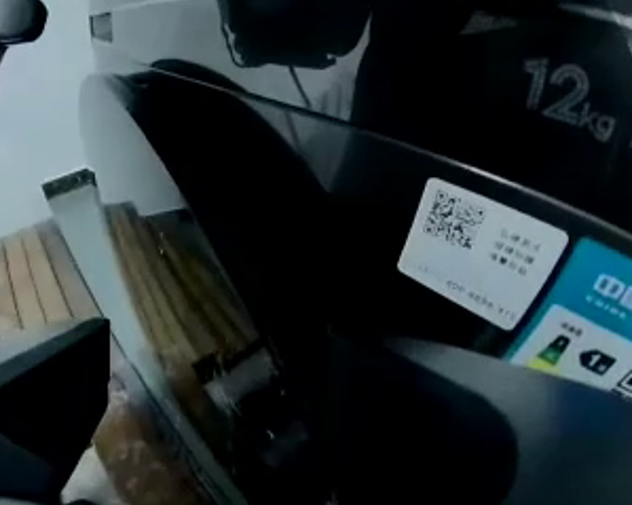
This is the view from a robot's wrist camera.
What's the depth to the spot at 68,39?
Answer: It's about 82.5cm away.
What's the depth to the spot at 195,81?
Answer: It's about 13.4cm away.
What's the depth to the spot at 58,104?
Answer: It's about 94.1cm away.
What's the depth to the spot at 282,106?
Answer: It's about 10.6cm away.
